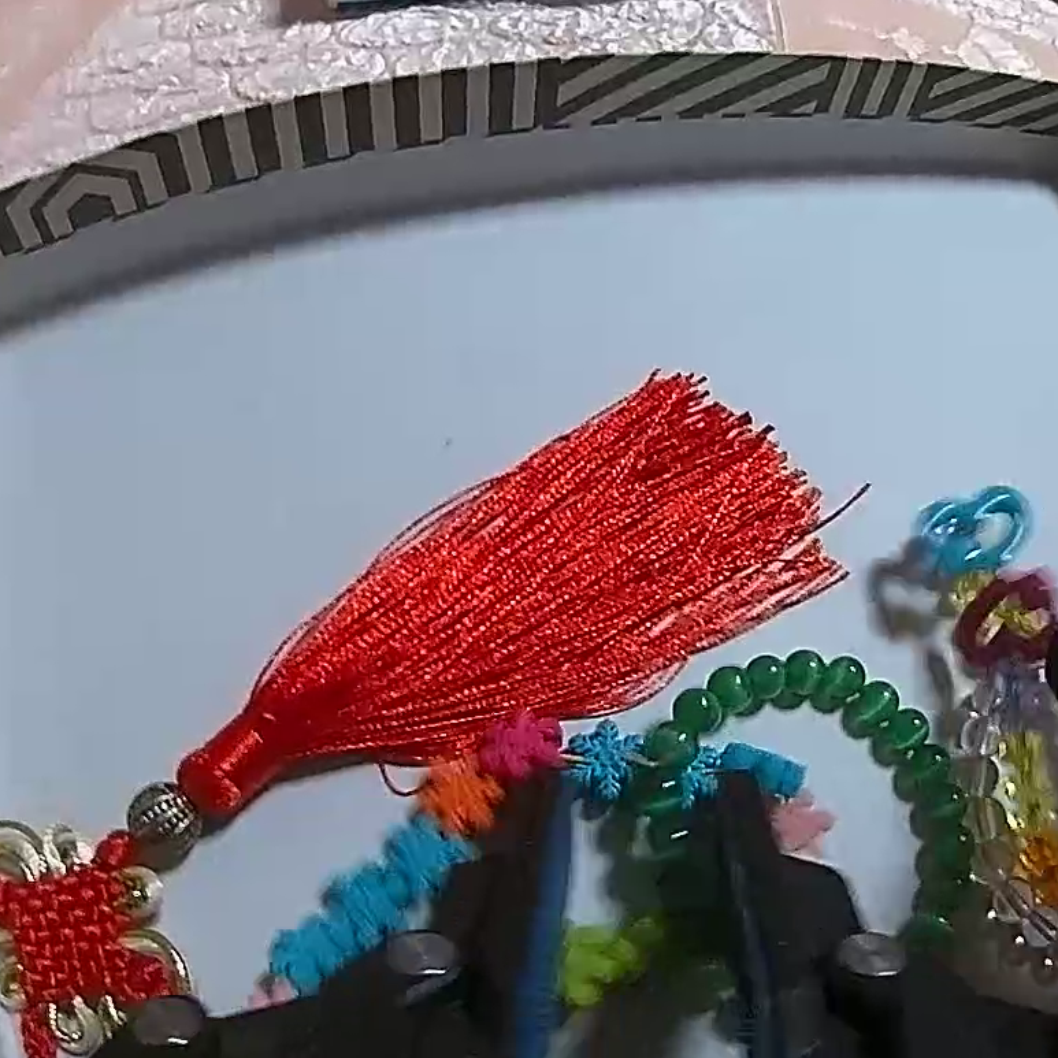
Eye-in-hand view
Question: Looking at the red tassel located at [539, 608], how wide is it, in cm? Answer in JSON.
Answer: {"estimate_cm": 4.4}

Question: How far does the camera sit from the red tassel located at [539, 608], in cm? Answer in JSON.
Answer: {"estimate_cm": 13.9}

